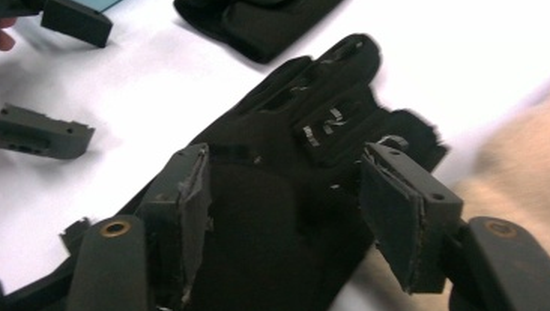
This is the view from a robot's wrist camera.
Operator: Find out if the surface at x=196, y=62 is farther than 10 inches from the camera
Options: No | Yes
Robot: No
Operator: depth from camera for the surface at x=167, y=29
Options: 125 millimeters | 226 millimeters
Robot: 226 millimeters
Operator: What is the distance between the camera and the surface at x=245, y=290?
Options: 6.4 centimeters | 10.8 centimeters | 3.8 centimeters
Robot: 10.8 centimeters
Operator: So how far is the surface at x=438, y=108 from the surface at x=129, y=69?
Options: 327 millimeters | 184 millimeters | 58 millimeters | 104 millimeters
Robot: 184 millimeters
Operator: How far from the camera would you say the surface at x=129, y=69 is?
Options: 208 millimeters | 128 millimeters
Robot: 208 millimeters
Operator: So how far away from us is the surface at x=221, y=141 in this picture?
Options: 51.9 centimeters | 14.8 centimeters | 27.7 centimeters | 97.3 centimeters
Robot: 14.8 centimeters
